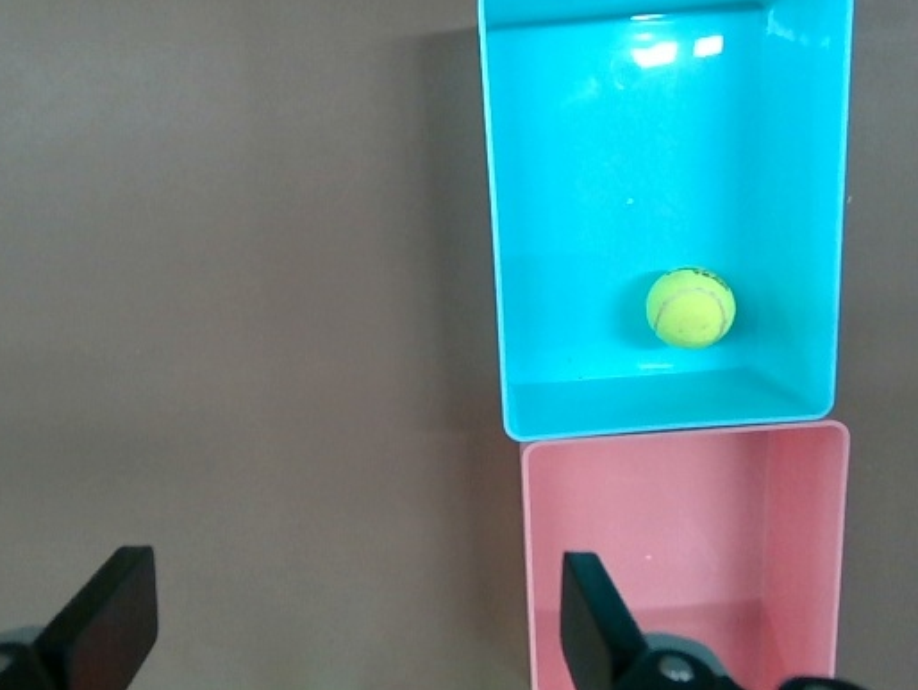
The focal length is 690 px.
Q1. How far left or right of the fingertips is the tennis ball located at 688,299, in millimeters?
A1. right 228 millimeters

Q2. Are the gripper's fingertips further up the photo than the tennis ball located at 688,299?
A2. no

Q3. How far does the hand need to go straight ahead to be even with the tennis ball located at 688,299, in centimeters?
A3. 36.9 centimeters

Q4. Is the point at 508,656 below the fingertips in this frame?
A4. yes

